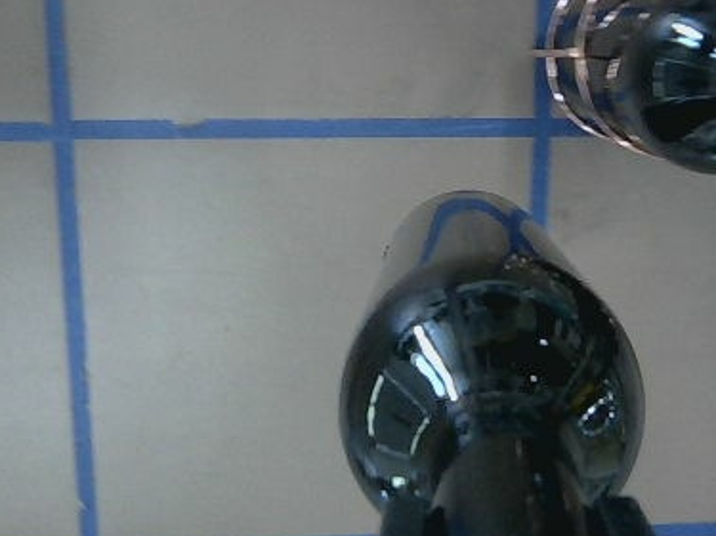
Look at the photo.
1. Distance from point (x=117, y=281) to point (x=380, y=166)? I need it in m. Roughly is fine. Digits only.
0.15
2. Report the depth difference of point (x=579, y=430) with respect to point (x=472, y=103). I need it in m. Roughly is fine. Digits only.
-0.26
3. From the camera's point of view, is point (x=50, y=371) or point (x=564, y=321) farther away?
point (x=50, y=371)
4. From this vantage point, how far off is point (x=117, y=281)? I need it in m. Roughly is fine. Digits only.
0.48
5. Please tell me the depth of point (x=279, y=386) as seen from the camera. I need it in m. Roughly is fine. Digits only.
0.50
